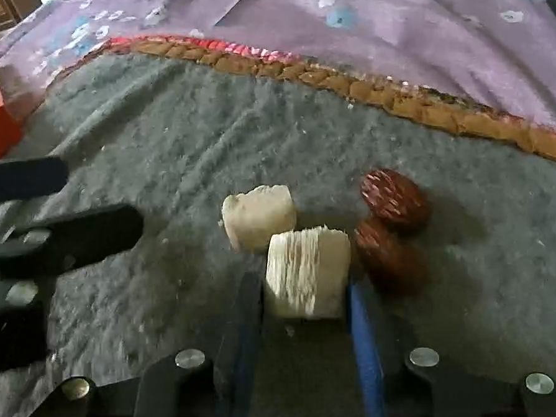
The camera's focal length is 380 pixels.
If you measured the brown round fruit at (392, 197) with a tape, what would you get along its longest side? 3.0 cm
